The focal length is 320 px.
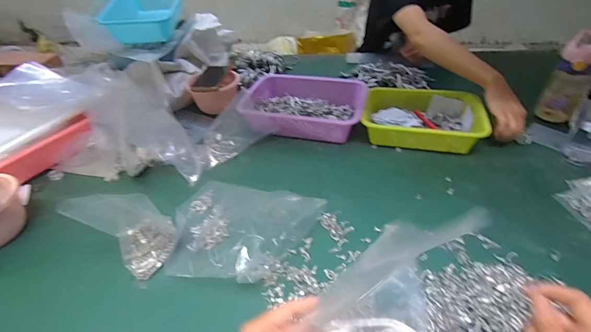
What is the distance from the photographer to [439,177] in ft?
2.183

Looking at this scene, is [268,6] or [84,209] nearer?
[84,209]

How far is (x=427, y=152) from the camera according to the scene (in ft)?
2.417

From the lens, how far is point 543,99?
2.649 feet

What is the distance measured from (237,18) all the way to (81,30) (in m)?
1.447

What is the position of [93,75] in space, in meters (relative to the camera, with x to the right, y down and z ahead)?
(-0.536, -0.239, 0.847)

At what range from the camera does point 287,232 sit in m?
0.569

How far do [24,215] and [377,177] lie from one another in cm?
69.4

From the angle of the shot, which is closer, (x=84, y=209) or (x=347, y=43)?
(x=84, y=209)

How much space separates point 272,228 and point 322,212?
100 mm

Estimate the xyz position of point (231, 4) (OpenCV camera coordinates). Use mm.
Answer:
(-415, -1049, 2072)

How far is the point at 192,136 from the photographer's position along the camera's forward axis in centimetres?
80.8

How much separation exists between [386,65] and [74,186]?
932 mm

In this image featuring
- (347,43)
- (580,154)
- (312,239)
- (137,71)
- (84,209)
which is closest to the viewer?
(84,209)

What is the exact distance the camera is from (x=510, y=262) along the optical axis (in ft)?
1.631

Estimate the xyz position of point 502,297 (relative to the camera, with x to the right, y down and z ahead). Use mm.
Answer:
(295, 187, 454)

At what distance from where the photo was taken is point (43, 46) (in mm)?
2080

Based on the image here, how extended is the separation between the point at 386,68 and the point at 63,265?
0.977 m

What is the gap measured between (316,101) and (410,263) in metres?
0.534

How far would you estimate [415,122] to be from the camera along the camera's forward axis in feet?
2.562

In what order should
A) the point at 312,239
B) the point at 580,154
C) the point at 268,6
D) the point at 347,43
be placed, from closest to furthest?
1. the point at 312,239
2. the point at 580,154
3. the point at 347,43
4. the point at 268,6

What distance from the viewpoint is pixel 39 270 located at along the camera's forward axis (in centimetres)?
55.3

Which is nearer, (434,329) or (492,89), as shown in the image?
(434,329)
